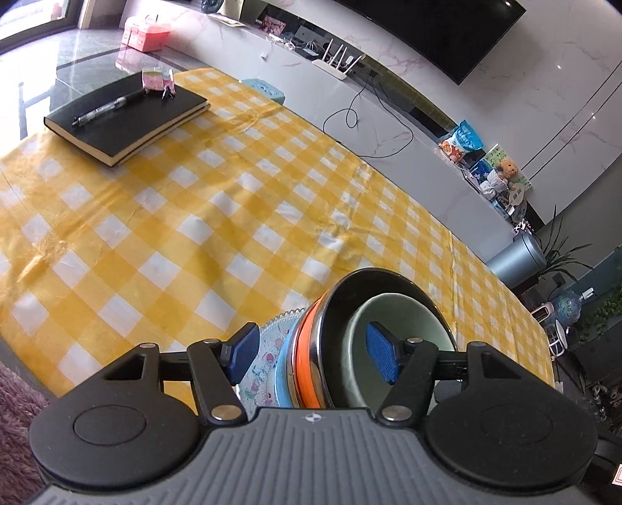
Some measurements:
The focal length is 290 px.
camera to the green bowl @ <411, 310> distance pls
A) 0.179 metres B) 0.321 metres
A

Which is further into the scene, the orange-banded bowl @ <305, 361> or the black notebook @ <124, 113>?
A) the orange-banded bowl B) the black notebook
B

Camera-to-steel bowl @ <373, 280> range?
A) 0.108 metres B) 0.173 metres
B

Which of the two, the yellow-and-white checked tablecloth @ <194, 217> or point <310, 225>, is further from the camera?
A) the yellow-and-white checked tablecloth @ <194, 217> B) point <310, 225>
B

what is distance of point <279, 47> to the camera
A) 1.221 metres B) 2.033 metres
A

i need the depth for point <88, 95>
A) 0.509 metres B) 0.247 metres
B

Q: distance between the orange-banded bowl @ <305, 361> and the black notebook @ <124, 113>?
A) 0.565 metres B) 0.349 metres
B

